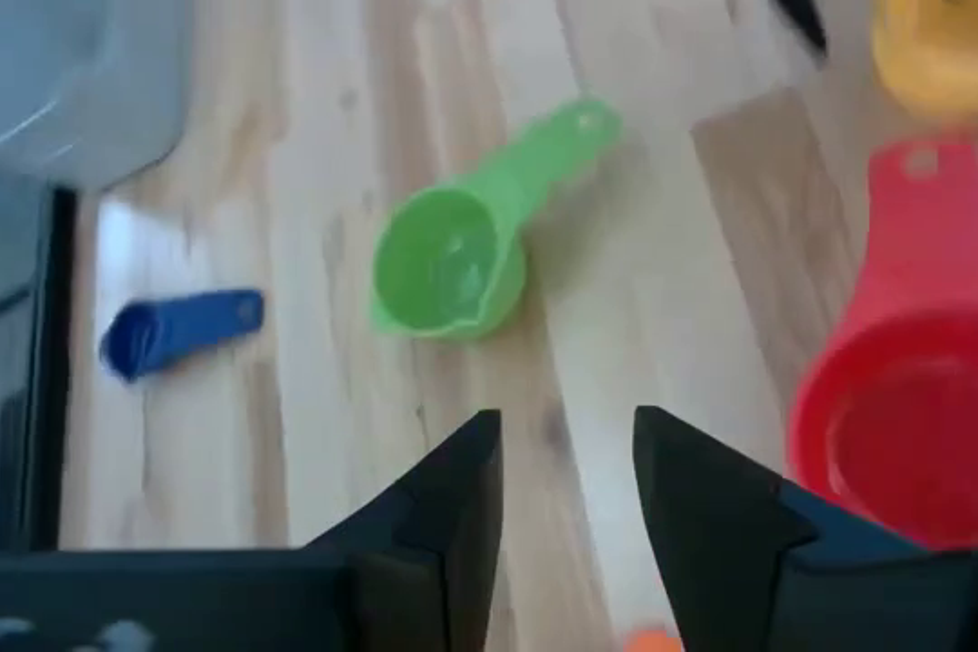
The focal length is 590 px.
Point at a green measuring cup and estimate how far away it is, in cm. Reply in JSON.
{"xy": [448, 256], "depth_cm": 30.1}
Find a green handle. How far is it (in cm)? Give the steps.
Position in the image: (569, 136)
Edges: (496, 198), (606, 103)
Span in the image = √((606 − 496)² + (198 − 103)²) = 145 px
Actual span ≈ 6.5 cm
Distance from the camera = focal length × actual span ÷ span in the image = 590 × 6.5 ÷ 145 = 26.4 cm
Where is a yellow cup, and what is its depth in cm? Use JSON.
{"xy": [975, 57], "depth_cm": 20.6}
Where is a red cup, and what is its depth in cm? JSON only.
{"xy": [939, 415], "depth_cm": 20.2}
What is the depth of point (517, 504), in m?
0.27
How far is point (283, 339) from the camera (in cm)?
35.7
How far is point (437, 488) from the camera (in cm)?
7.3
